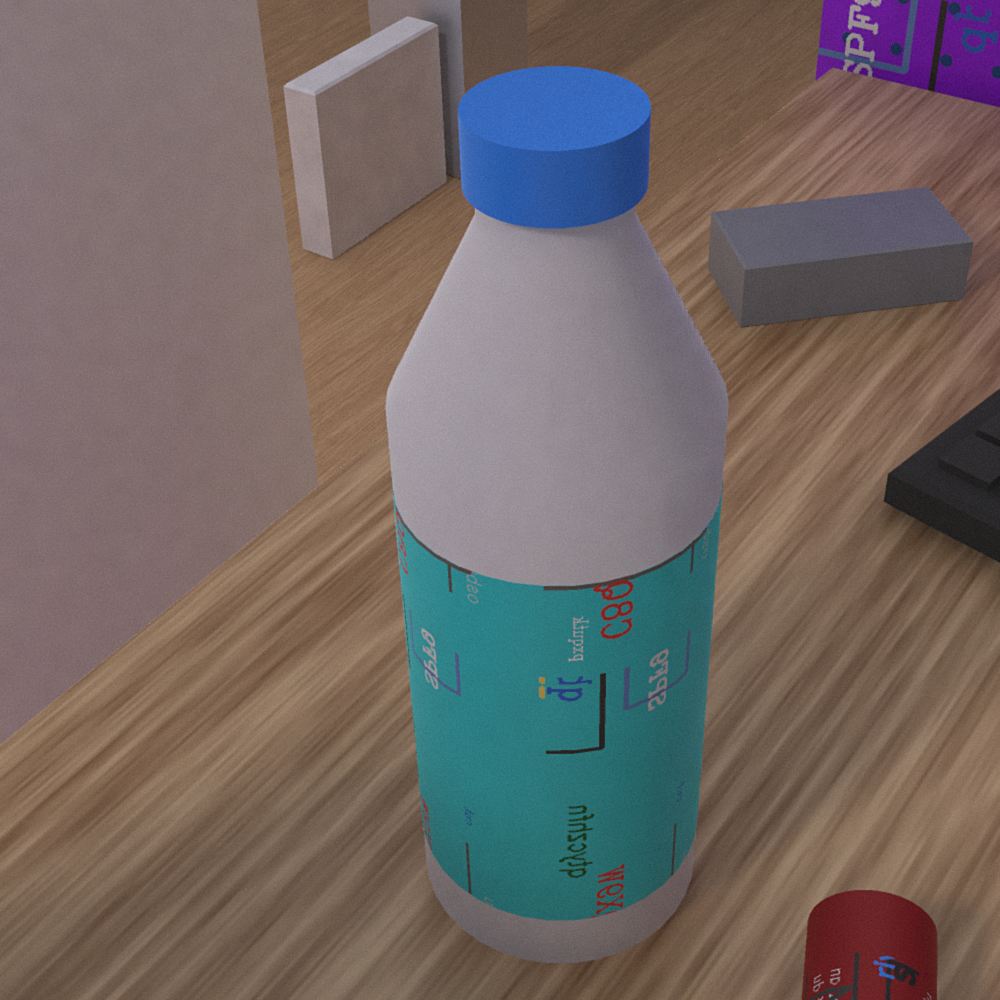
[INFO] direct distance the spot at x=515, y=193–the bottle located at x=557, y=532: 0.06 m
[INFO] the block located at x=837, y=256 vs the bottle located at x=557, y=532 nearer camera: The bottle
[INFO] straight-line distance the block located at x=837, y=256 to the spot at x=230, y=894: 0.29 m
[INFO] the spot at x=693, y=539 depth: 0.28 m
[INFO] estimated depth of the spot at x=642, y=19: 2.85 m
